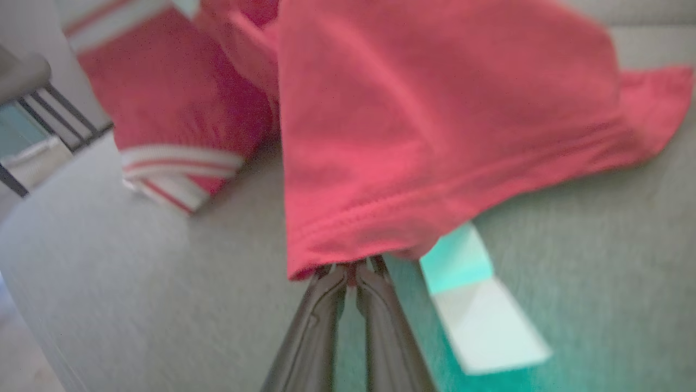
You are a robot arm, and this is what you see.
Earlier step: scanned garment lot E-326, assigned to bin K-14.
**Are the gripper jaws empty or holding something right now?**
They look closed on the edge of the fabric.

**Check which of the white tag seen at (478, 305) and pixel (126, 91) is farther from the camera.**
pixel (126, 91)

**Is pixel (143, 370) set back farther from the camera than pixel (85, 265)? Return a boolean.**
false

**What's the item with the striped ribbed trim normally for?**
Wearing as clothing

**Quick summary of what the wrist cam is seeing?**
A gripper is holding a red garment with white-striped ribbed trim over a grey-green surface, with a pale tag showing beneath its hem.

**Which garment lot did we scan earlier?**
Lot E-326

